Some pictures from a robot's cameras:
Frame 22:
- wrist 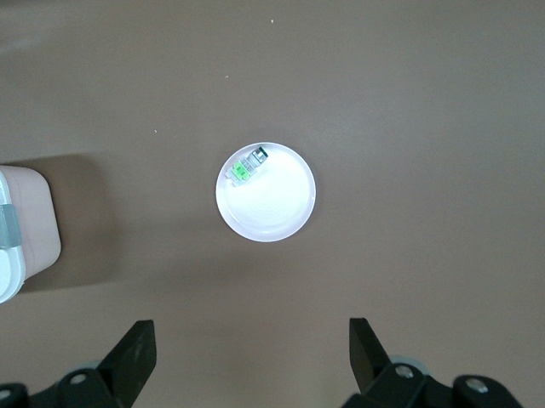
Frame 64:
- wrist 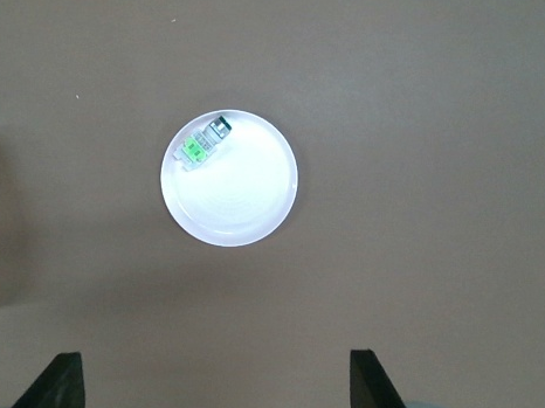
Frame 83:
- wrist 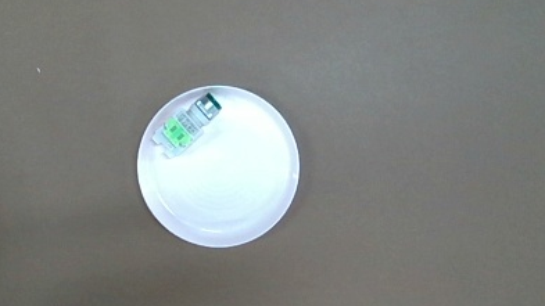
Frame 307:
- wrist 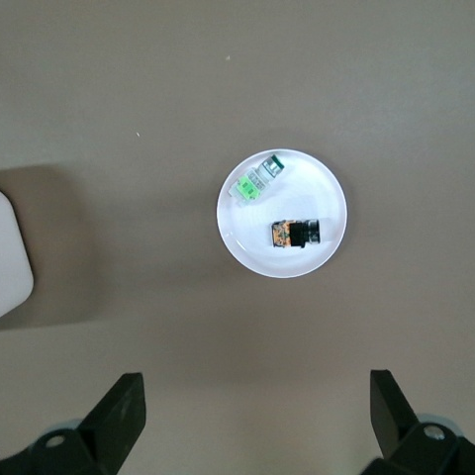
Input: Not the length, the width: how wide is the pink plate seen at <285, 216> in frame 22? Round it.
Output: Around 7 inches across.
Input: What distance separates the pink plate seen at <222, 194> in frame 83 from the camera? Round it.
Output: I'd say 25 inches.
